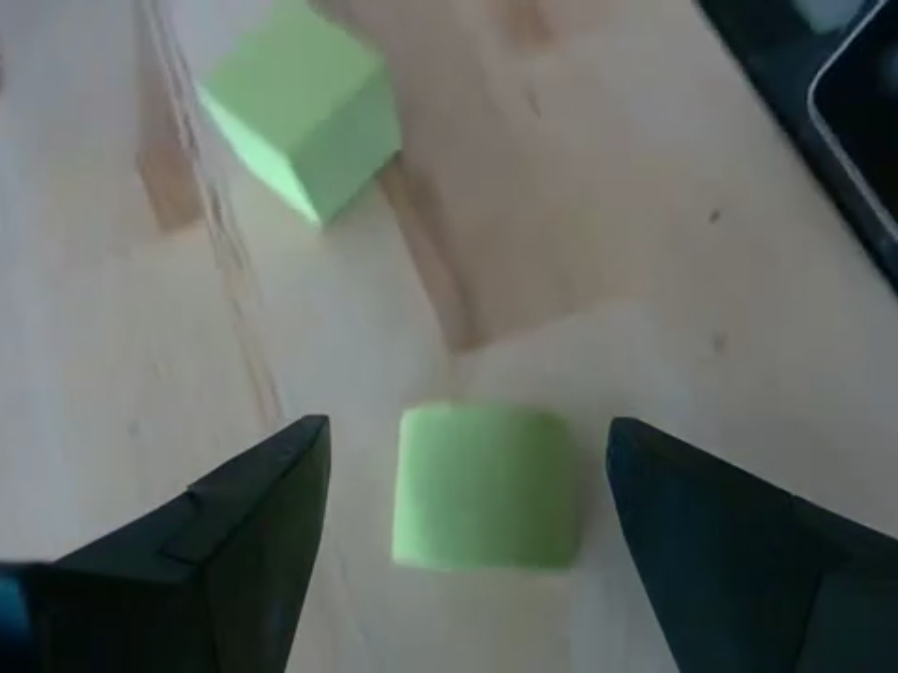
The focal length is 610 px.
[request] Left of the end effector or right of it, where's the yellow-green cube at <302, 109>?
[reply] left
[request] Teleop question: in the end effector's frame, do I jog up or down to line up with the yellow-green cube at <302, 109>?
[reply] up
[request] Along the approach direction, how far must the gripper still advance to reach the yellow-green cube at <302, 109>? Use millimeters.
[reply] 35mm
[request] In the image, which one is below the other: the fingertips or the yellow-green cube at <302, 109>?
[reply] the fingertips
